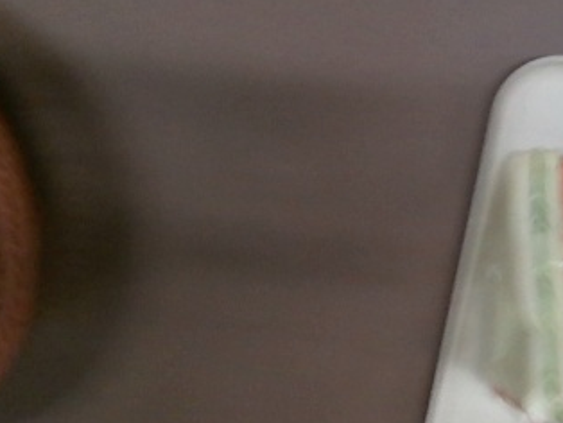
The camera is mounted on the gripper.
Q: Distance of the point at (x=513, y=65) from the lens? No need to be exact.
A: 14 inches.
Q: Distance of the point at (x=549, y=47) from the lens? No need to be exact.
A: 14 inches.
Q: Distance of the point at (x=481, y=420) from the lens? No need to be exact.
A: 16 inches.
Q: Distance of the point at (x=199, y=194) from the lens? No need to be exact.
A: 17 inches.
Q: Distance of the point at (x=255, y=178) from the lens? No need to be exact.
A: 16 inches.
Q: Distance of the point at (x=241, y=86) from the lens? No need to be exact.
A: 16 inches.
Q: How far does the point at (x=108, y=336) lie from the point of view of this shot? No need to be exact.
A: 18 inches.
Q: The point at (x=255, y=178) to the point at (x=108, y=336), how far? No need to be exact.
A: 6 inches.
